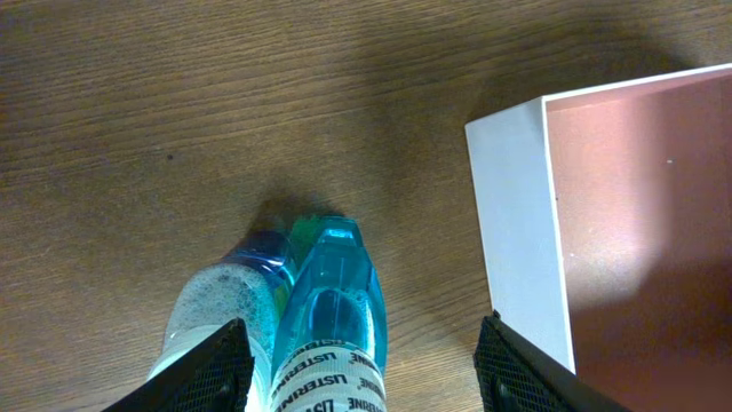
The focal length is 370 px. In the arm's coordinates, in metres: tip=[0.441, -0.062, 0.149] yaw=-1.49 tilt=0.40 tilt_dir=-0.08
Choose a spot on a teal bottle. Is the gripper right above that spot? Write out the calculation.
Teal bottle: at (332, 321)
Going straight down, the gripper lands at: (359, 312)
Offset right in the picture ≈ -0.008 m
Offset up in the picture ≈ -0.001 m
Picture right, in the arm's axes = (cos(yaw), sin(yaw)) = (cos(-1.49), sin(-1.49)) = (0.081, -0.997)
Picture up, in the arm's axes = (-sin(yaw), cos(yaw)) = (0.997, 0.081)
Move = offset right * picture right + offset up * picture up = -0.008 * (0.081, -0.997) + (-0.001) * (0.997, 0.081) = (-0.002, 0.008) m
New position = tip + move = (0.441, -0.062) + (-0.002, 0.008) = (0.439, -0.054) m
Distance to move = sqrt((-0.002)^2 + 0.008^2) = 0.008 m
Lined up (within 0.02 m)? 0.008 < 0.02, so yes
